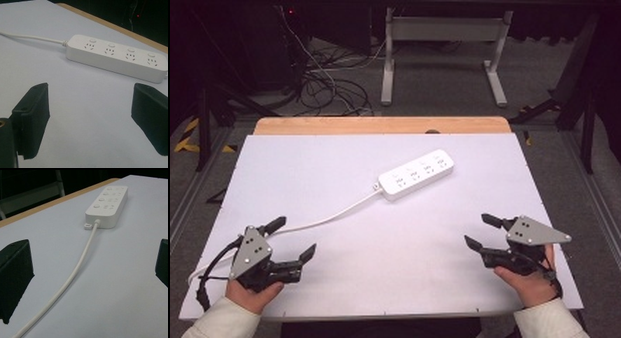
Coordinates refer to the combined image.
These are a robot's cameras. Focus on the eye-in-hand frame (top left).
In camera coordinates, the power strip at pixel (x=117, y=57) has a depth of 288 mm.
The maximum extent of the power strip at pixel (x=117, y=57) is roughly 190 mm.
